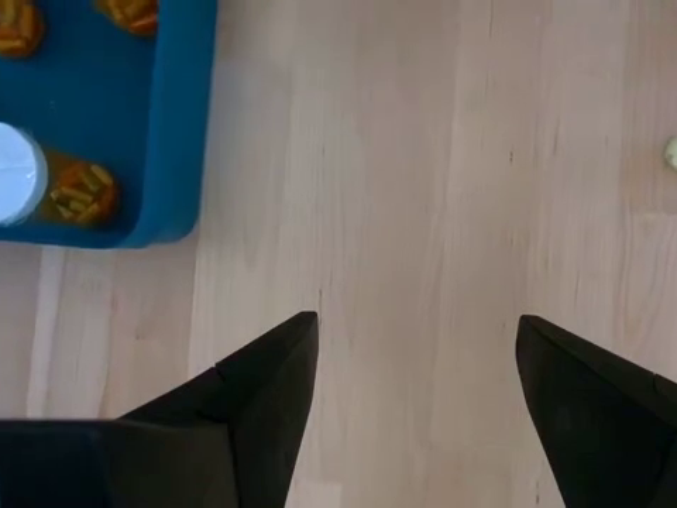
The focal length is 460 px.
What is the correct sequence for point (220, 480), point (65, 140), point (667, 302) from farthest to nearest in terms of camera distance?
point (65, 140) > point (667, 302) > point (220, 480)

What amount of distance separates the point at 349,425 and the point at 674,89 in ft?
0.866

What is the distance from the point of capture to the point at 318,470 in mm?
255

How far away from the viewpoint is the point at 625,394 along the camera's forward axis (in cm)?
6.3

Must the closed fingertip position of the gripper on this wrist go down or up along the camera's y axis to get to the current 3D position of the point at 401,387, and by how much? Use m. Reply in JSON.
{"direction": "down", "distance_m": 0.054}

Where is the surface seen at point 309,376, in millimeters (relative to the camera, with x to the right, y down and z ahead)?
(-6, 26, 98)

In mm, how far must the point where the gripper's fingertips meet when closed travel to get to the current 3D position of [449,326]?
150

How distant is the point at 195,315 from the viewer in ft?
0.885

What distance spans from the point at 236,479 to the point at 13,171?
207mm

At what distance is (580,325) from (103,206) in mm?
274

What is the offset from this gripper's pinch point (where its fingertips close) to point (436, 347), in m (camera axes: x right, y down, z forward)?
(0.035, 0.032, 0.143)

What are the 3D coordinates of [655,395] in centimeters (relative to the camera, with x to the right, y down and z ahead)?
(4.6, 2.1, 6.2)

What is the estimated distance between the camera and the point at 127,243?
208 mm

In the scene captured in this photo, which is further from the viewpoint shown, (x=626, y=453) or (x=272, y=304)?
(x=272, y=304)

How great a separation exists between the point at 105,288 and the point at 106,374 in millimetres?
50

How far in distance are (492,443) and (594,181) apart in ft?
0.515

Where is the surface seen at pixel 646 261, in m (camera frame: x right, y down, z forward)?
(0.171, 0.004, 0.238)

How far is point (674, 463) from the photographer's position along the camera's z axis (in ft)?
0.171

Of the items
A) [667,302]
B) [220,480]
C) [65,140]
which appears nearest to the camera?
[220,480]

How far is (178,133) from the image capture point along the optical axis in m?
0.230

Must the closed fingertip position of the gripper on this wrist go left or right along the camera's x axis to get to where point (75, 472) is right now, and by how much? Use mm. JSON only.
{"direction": "left", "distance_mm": 40}

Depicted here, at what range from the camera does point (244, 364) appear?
7.9cm

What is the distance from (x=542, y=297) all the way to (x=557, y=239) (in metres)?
0.034

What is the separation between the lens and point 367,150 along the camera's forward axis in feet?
0.860

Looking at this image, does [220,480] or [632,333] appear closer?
[220,480]

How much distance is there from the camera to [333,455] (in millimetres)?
255

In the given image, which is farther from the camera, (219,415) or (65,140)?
(65,140)
